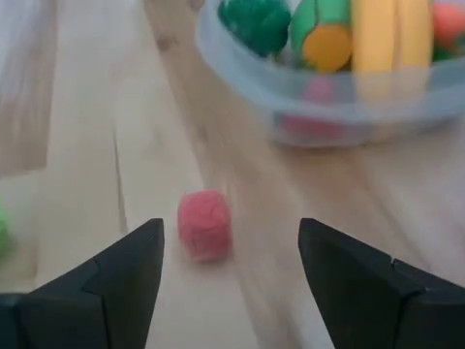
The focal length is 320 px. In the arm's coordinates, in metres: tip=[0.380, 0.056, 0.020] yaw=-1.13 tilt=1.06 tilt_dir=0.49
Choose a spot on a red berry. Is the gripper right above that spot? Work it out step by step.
Red berry: pixel (204, 225)
Going straight down, the gripper lands at: (234, 273)
Offset right in the image ≈ -0.011 m
Offset up in the image ≈ 0.011 m
Image right, in the arm's axes = (cos(yaw), sin(yaw)) = (cos(-1.13), sin(-1.13)) = (0.427, -0.904)
Image up, in the arm's axes = (-sin(yaw), cos(yaw)) = (0.904, 0.427)
Move = offset right · image right + offset up · image up = -0.011 · (0.427, -0.904) + 0.011 · (0.904, 0.427) = (0.005, 0.015) m
New position = tip + move = (0.380, 0.056) + (0.005, 0.015) = (0.385, 0.071) m
Length of the move = √(0.005² + 0.015²) = 0.016 m
Lined up (within 0.02 m)? 0.016 < 0.02, so yes
